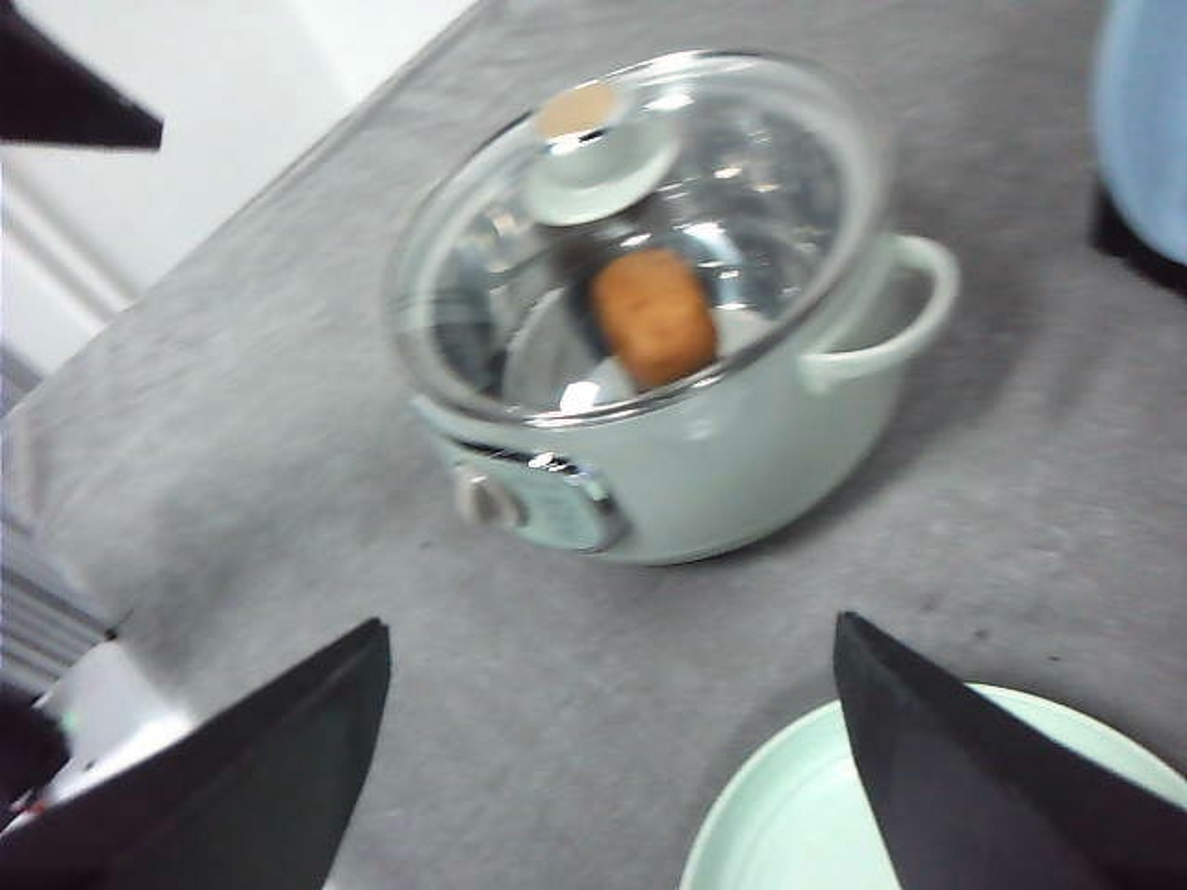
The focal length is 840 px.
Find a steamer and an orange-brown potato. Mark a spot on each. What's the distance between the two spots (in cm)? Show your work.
Steamer: pixel (742, 464), depth ≈ 34.7 cm
Orange-brown potato: pixel (653, 317), depth ≈ 40.0 cm
Offset in the image plane ≈ 7.7 cm
Depth offset = 40.0 - 34.7 = 5.3 cm
Total distance = sqrt(offset in the image plane^2 + depth offset^2) = sqrt(7.7^2 + 5.3^2) = 9.3 cm
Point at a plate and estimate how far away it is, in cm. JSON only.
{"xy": [794, 816], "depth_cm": 33.2}
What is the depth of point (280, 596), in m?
0.507
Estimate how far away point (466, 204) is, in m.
0.461
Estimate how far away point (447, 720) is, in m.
0.421
